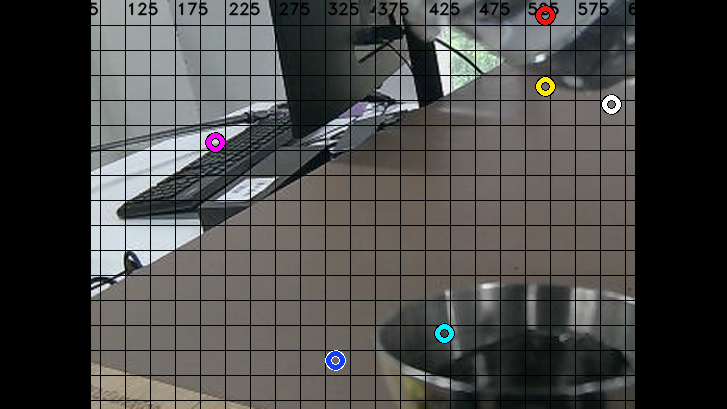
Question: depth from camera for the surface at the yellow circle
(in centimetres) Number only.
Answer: 110.0

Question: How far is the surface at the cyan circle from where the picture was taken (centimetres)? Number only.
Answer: 13.7

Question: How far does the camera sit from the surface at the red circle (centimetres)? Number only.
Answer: 11.8

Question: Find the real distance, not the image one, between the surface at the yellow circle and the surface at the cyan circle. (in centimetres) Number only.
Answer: 101.5

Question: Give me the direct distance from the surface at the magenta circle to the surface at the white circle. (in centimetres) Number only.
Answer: 83.8

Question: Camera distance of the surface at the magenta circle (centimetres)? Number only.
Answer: 154.2

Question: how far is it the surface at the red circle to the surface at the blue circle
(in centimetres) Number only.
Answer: 43.1

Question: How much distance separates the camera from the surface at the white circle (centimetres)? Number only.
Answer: 96.1

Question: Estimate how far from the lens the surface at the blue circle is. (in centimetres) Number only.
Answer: 52.5

